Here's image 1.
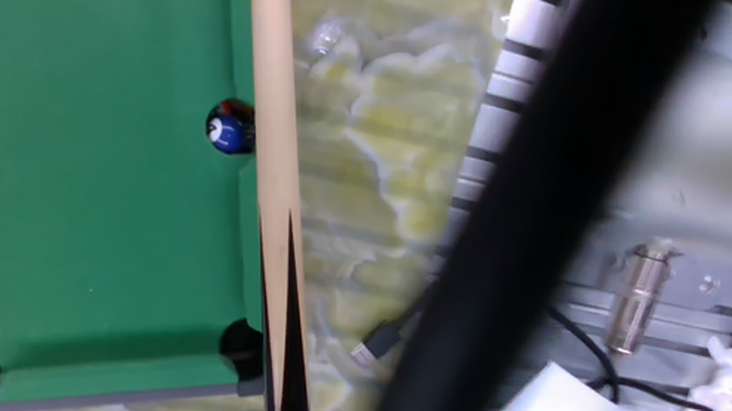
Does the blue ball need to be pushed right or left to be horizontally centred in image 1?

right

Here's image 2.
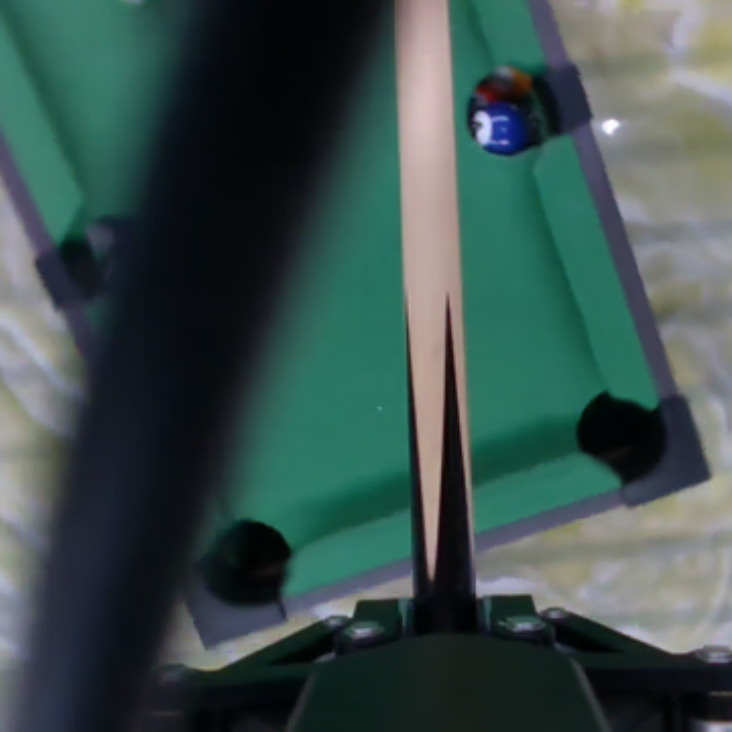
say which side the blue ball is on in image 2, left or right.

right

